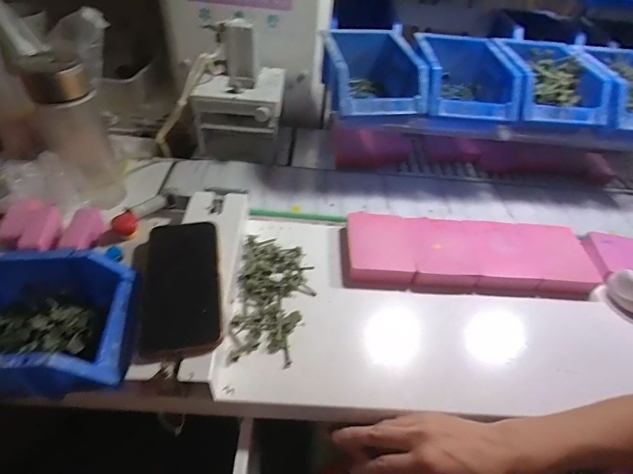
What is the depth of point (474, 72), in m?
0.519
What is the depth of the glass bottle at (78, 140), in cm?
50.0
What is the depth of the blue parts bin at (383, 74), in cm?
56.2
